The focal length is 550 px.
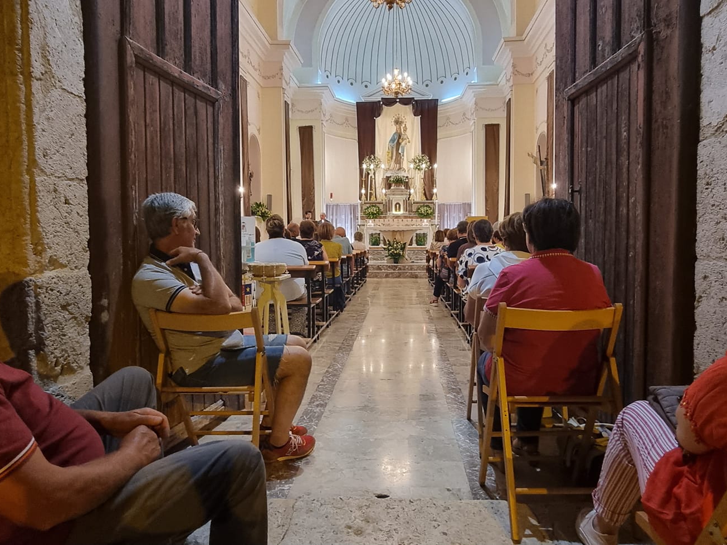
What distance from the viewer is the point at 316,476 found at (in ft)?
7.97

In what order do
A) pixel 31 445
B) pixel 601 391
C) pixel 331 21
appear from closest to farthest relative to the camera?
pixel 31 445 → pixel 601 391 → pixel 331 21

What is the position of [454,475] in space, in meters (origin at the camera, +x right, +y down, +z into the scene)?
(0.40, 0.89, 2.38)

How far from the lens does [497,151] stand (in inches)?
558

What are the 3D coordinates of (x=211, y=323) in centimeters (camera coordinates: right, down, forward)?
(-57, 19, 216)

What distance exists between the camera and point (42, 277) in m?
1.91

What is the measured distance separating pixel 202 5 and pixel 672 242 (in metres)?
2.66

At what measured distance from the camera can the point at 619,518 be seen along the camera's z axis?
158cm

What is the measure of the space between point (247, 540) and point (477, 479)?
4.29ft

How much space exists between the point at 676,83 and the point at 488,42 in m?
13.2

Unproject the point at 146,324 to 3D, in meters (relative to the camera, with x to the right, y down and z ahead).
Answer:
(-0.88, 0.21, 2.34)

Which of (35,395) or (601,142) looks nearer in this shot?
(35,395)

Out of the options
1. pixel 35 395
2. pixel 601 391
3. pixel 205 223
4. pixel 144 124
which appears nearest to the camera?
pixel 35 395

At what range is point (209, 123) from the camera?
3.18 metres

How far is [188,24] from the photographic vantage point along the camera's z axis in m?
2.91

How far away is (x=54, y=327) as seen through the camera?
1974 mm

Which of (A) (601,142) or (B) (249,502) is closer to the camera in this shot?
(B) (249,502)

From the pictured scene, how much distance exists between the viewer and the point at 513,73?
11.2 metres

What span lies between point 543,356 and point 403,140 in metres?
14.8

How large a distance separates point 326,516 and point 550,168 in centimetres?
818

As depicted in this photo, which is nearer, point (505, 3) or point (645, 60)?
point (645, 60)

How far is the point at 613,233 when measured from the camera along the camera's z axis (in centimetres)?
263

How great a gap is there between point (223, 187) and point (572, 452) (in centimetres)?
240
